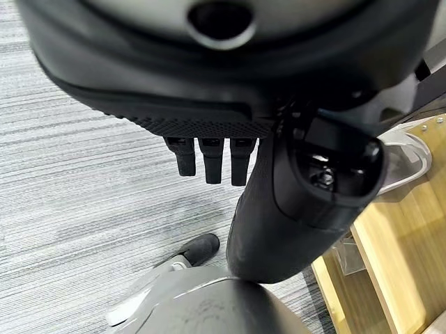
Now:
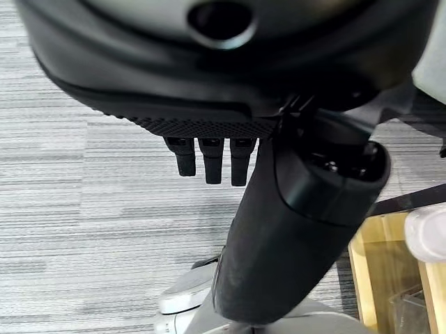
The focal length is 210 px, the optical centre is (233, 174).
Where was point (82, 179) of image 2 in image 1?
[0, 210]
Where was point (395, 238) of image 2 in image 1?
hidden
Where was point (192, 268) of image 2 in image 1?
[152, 271]
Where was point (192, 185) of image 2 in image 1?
[133, 189]
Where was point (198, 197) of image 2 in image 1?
[143, 199]
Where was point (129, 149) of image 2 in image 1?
[48, 165]
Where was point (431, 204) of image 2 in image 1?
hidden
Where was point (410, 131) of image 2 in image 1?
hidden
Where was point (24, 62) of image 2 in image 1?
out of view
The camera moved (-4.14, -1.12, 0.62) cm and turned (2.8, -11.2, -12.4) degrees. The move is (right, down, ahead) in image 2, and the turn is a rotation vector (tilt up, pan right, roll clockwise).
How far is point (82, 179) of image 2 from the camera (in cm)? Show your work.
In image 1: (0, 210)
Lens distortion: small
Corrected for the turn = (0, 210) rotated by (-2.8, 11.2, 12.4) degrees = (73, 175)
Parallax in x = 73 - 82 = -9 px, too small to triangulate
Depth ~ 55.8 cm
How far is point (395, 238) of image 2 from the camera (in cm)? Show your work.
In image 1: hidden, so can't triangulate
Depth ~ 47.7 cm
